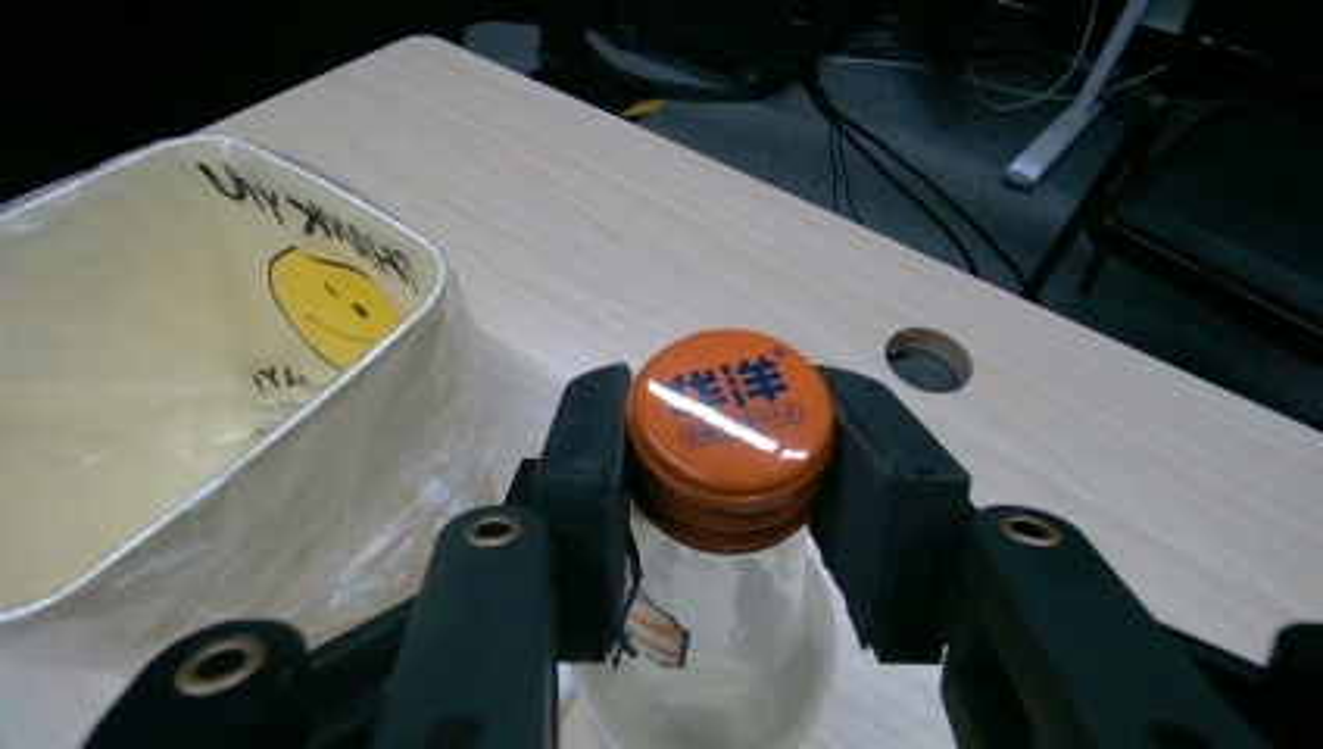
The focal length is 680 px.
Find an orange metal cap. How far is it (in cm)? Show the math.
Location: (731, 416)
Opposite edges: (731, 332), (731, 550)
Span in pixels = 550 - 332 = 218 px
Physical span: about 3.0 cm
Depth = focal length * physical span / span in pixels = 680 * 3.0 / 218 = 9.4 cm
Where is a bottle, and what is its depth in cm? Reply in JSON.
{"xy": [712, 678], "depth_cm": 10.4}
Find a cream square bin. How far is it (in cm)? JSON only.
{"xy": [201, 269], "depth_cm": 29.9}
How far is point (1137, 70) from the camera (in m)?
1.682
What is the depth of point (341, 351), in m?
0.320
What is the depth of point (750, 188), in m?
0.490
